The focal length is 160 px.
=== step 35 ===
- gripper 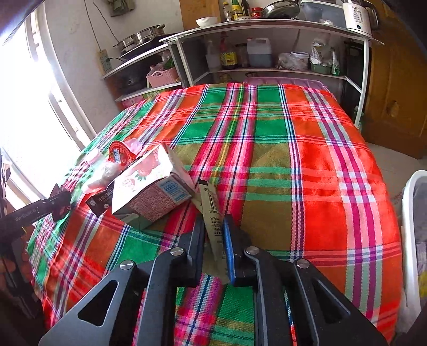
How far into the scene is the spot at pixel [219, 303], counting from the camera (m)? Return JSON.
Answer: {"result_m": 0.091}
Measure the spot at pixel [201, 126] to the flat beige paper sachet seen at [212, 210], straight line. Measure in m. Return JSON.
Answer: {"result_m": 0.162}
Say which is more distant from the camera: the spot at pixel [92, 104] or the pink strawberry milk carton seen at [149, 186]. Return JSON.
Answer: {"result": "spot at pixel [92, 104]"}
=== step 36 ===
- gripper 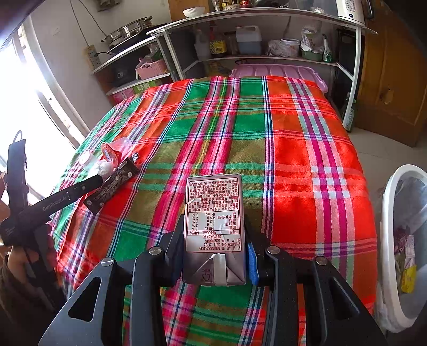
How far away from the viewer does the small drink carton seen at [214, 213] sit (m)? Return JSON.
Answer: {"result_m": 0.102}
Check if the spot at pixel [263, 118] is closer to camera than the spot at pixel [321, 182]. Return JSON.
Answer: {"result": false}
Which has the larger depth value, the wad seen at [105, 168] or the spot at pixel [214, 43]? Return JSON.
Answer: {"result": "spot at pixel [214, 43]"}
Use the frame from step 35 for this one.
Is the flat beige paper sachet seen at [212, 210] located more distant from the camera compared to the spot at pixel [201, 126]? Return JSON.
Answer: {"result": false}
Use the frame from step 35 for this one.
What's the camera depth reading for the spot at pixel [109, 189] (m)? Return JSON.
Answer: {"result_m": 0.171}
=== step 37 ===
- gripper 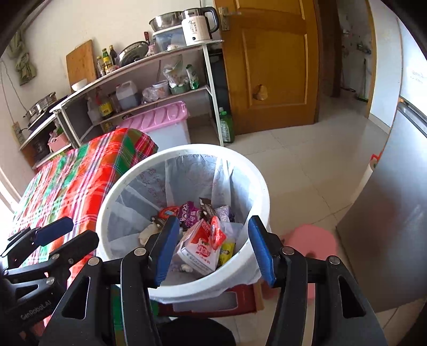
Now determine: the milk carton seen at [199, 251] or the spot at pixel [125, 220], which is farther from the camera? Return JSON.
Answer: {"result": "spot at pixel [125, 220]"}
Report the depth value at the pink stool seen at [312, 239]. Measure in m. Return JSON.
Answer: {"result_m": 0.436}
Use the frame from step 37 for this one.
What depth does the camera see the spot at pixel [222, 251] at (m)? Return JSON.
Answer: {"result_m": 0.218}
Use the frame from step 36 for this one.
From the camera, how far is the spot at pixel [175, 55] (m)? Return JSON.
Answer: {"result_m": 0.717}
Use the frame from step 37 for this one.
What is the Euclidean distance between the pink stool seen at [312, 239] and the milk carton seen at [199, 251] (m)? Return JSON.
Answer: {"result_m": 0.436}
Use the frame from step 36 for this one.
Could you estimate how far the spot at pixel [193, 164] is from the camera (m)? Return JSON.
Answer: {"result_m": 0.193}
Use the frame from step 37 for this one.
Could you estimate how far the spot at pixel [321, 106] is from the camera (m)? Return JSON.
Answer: {"result_m": 1.535}
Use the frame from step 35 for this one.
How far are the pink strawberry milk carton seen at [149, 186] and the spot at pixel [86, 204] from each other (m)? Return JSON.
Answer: {"result_m": 0.161}
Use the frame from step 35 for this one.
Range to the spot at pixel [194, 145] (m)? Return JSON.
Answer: {"result_m": 0.212}
